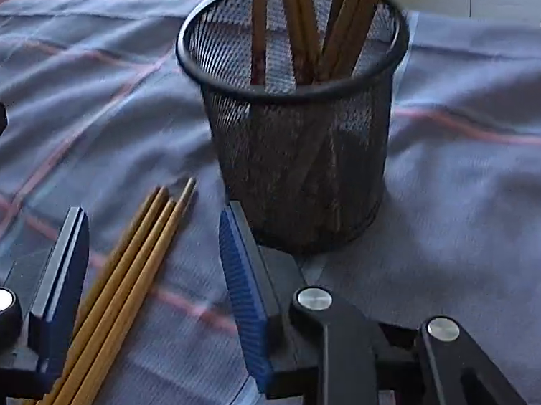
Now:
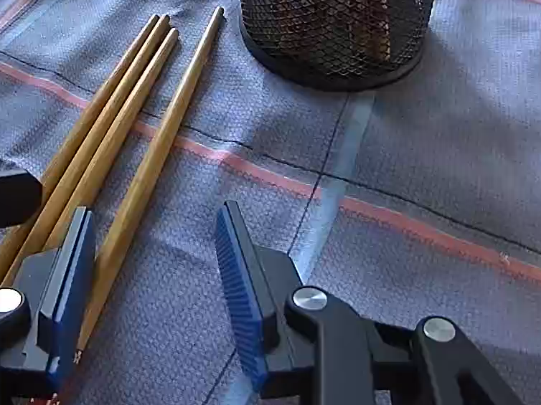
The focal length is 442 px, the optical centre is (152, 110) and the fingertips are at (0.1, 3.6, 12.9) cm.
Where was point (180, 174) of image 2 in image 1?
[169, 325]
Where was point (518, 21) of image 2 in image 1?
[471, 168]
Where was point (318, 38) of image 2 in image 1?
[281, 217]
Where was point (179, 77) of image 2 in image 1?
[173, 243]
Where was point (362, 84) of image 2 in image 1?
[318, 249]
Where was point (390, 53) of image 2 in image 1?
[341, 225]
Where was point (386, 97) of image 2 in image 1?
[336, 261]
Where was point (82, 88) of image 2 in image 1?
[97, 248]
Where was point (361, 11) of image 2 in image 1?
[315, 195]
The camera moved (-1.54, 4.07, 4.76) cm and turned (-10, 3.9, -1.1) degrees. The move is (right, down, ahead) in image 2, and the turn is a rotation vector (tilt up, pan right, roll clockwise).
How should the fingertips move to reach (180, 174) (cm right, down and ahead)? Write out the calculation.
Same point in image 1: (169, 325)
Lens distortion: too large to triangulate
Estimated depth ≈ 14.2 cm
Right of the camera = (x - centre x) * depth / focal length = (180 - 152) * 14.2 / 442 = 0.9 cm
Down from the camera = (y - centre y) * depth / focal length = (174 - 110) * 14.2 / 442 = 2.1 cm
Offset = (right, down, depth) - fingertips = (0.9, 2.1, 14.2) - (0.1, 3.6, 12.9) = (0.8, -1.5, 1.3) cm
Would closing now pinch that exact spot? no
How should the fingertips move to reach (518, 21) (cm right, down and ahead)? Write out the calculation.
Same point in image 1: (471, 168)
Lens distortion: too large to triangulate
Estimated depth ≈ 14.5 cm
Right of the camera ≈ 16.5 cm
Down from the camera ≈ -4.0 cm
Offset = (right, down, depth) - fingertips = (16.5, -4.0, 14.5) - (0.1, 3.6, 12.9) = (16.4, -7.6, 1.6) cm
Would closing now pinch that exact spot? no
